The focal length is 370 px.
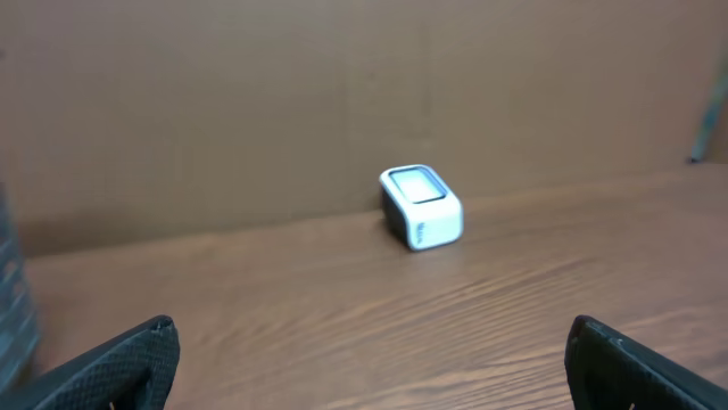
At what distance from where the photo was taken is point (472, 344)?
1.190ft

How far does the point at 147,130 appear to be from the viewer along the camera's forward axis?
0.54 metres

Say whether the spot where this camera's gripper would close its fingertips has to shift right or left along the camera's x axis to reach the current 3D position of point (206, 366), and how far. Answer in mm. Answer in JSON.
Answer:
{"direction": "left", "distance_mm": 150}

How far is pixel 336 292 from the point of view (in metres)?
0.45

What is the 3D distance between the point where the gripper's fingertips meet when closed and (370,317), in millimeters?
324

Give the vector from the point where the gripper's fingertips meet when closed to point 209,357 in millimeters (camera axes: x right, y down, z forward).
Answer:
(-151, 113, 263)

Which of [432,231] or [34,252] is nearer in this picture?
[432,231]

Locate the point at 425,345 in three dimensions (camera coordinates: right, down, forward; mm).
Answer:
(60, 138, 365)

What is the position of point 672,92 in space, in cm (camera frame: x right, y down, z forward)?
(64.5, -23.8, 76.6)

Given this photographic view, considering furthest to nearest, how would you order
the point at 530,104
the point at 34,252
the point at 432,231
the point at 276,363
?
the point at 530,104 → the point at 34,252 → the point at 432,231 → the point at 276,363

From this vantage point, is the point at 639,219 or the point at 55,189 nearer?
the point at 55,189

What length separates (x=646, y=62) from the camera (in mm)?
721

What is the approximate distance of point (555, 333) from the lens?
0.37 m

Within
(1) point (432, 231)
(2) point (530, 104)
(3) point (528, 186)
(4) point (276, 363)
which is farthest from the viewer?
(3) point (528, 186)

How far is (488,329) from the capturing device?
382 millimetres

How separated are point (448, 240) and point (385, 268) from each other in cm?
11.2

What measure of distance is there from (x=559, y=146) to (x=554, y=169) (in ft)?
0.15

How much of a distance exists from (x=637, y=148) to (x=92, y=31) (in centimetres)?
100.6

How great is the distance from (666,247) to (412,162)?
400 millimetres

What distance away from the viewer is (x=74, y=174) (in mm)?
540

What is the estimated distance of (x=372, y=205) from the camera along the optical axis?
67.8 cm

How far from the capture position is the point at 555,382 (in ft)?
1.04

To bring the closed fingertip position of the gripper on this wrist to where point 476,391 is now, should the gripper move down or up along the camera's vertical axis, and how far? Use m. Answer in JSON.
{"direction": "down", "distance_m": 0.124}

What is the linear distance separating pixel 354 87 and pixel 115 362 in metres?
0.57

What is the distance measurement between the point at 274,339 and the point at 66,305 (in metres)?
0.27

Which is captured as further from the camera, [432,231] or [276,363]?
[432,231]

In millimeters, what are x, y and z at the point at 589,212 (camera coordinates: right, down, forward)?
(392, 11, 640)
